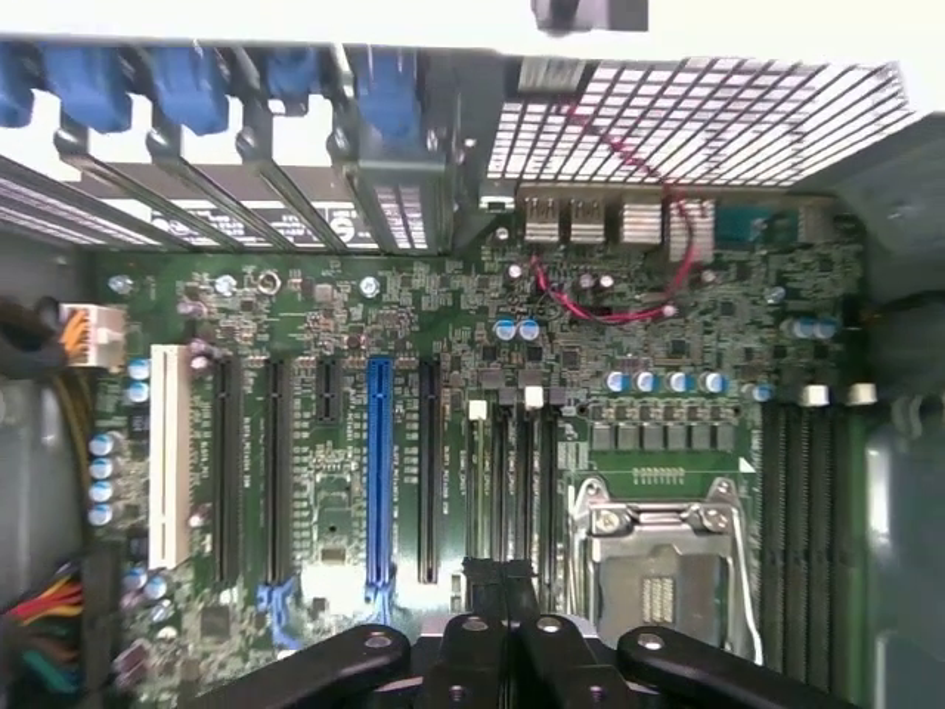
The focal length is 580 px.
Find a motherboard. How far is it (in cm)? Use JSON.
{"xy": [330, 429], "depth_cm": 24.0}
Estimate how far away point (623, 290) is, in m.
0.246
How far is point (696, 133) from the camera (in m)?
0.162
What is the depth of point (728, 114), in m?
0.150
